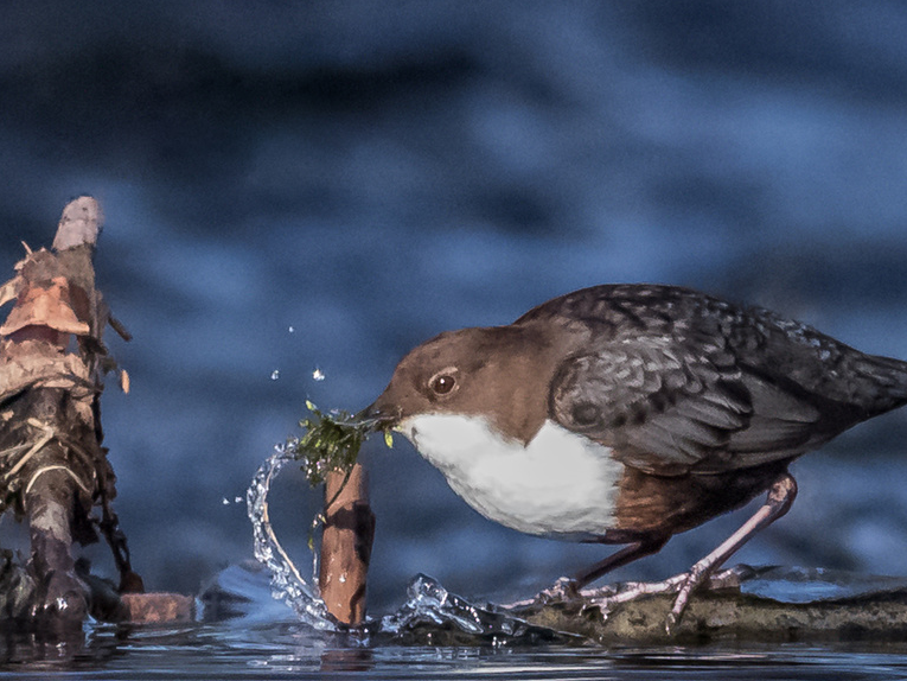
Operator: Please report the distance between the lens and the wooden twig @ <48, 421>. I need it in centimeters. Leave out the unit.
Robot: 75.0
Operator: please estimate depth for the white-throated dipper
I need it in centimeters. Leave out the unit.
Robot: 63.1
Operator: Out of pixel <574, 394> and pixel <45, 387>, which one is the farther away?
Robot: pixel <45, 387>
